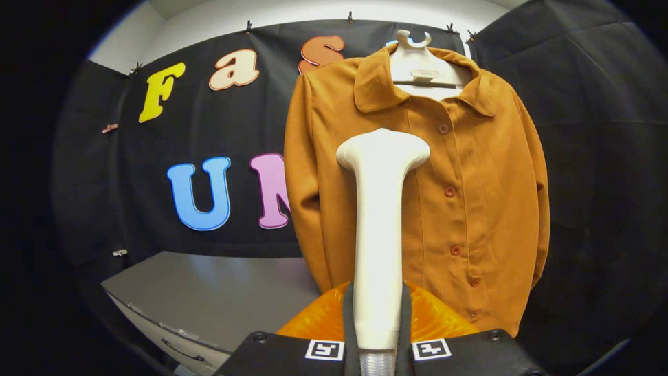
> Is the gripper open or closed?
Closed around a white handle
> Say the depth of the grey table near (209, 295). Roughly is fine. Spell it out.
three hundred three millimetres
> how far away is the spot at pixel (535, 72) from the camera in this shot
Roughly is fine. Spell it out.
four hundred seventy-five millimetres
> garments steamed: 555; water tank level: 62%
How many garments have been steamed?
555 garments
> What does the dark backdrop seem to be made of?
Black fabric
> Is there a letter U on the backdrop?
Yes, there is a letter U on the backdrop.
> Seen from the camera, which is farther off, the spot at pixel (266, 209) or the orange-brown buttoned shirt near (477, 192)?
the spot at pixel (266, 209)
